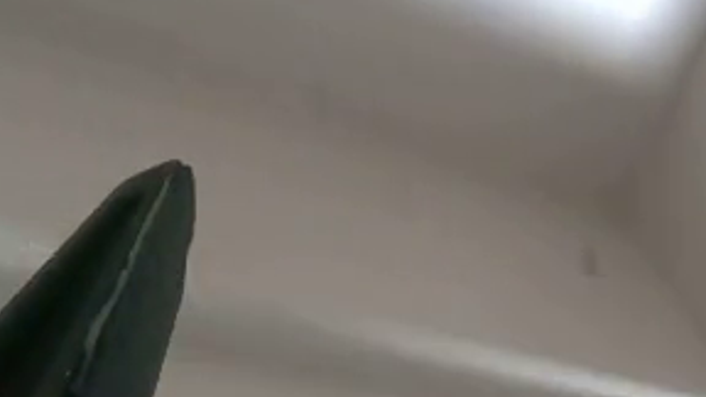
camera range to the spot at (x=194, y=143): 10.2 inches
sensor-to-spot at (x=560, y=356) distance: 8.2 inches
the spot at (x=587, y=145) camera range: 12.7 inches
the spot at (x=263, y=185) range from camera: 9.9 inches
